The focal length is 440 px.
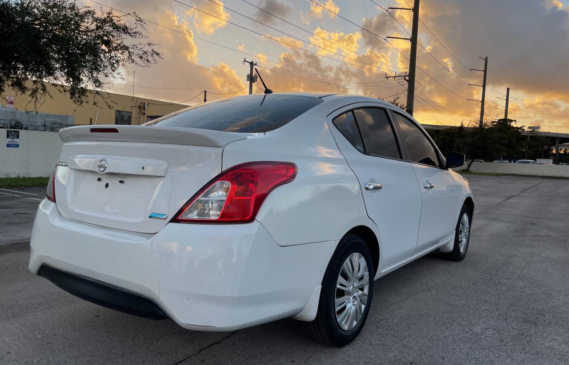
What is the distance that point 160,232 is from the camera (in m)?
2.27

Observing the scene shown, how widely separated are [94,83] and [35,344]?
1169cm

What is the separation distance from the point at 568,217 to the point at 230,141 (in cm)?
1080

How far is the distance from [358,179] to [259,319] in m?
1.19

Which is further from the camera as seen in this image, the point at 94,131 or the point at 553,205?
the point at 553,205

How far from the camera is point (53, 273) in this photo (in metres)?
2.68

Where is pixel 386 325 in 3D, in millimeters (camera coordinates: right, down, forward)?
(778, 1085, 3326)

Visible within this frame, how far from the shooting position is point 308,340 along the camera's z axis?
3.00m

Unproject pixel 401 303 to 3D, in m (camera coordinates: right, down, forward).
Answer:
(1.02, 1.05, 3.82)

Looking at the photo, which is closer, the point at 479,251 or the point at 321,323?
the point at 321,323

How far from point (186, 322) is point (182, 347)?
0.79 metres

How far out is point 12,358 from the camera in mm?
2637

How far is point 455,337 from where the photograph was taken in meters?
3.15

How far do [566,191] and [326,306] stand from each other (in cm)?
2339

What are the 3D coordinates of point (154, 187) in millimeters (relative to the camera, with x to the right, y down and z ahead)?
(-702, 25, 2365)

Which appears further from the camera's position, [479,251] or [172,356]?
[479,251]

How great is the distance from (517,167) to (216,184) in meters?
51.9

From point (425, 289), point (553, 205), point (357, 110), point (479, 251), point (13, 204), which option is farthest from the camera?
point (553, 205)

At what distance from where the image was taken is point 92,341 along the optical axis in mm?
2896

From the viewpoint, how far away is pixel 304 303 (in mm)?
2521

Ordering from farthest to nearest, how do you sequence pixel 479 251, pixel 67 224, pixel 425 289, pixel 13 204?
pixel 13 204 → pixel 479 251 → pixel 425 289 → pixel 67 224

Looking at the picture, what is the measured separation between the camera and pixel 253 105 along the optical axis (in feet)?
11.0

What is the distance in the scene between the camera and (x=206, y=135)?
7.48 feet
